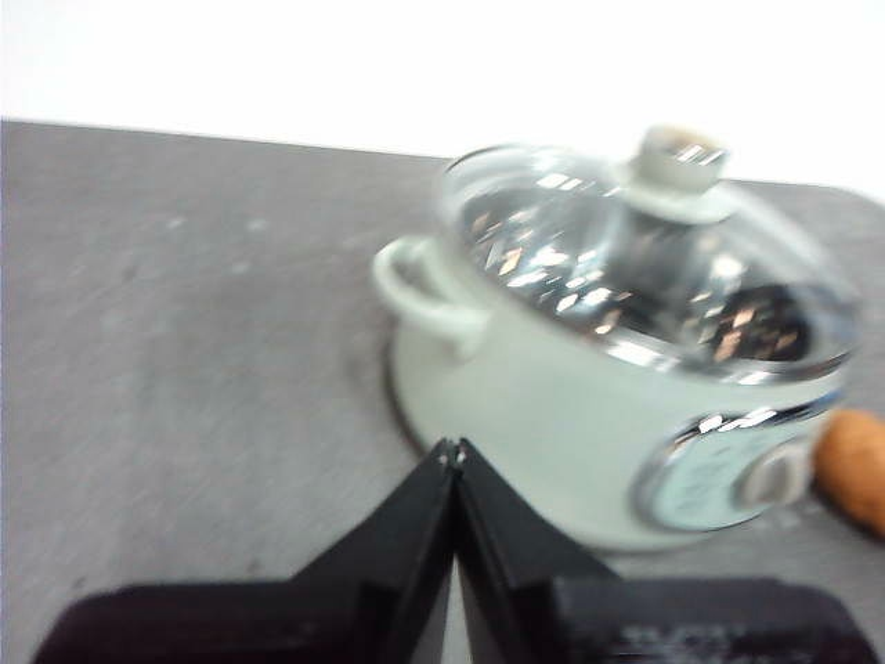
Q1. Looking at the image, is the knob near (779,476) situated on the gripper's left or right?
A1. right

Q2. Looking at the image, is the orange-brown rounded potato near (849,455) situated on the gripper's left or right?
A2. right

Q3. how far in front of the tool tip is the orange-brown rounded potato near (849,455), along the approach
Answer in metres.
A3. about 0.234 metres

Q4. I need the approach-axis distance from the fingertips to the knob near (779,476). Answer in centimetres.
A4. about 12.8 centimetres

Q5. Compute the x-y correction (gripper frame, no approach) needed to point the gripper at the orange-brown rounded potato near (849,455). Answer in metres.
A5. right: 0.252 metres, down: 0.142 metres

